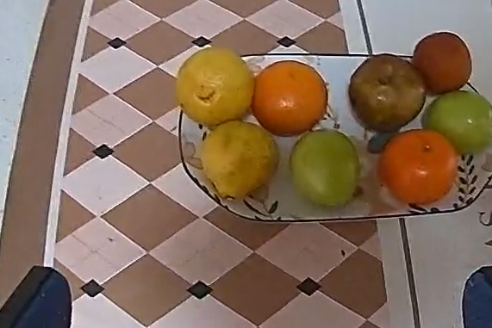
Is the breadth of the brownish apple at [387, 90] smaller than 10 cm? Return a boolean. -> True
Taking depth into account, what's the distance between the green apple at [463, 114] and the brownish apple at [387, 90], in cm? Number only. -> 6.8
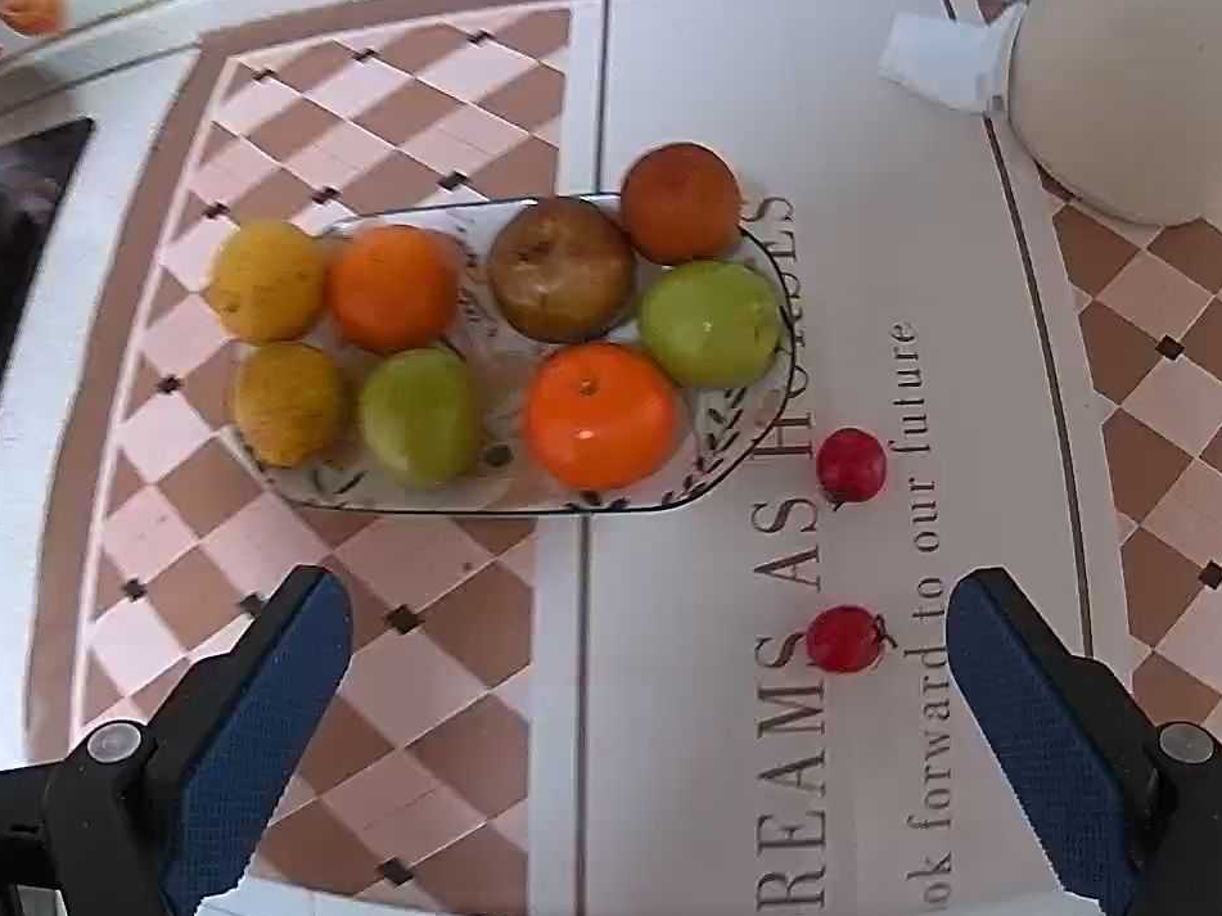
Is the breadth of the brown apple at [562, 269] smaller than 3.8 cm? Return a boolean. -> False
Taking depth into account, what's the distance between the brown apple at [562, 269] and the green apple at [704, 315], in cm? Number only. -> 6.2
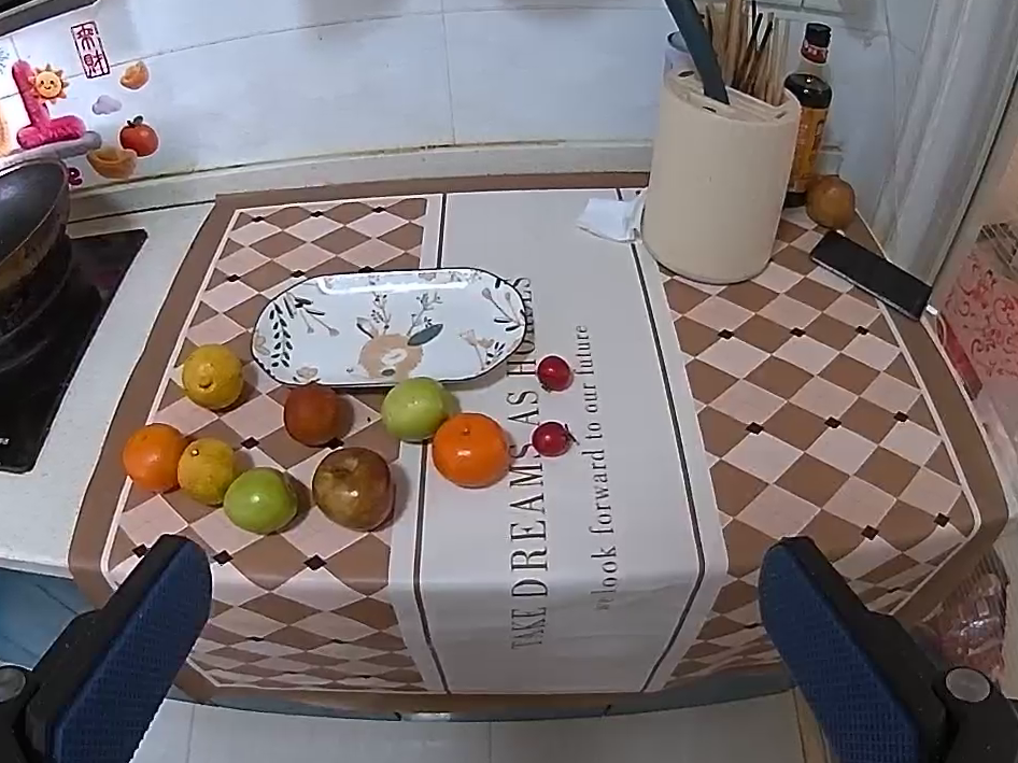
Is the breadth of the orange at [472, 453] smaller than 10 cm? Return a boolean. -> True
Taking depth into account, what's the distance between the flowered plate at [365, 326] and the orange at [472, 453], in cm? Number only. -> 21.2
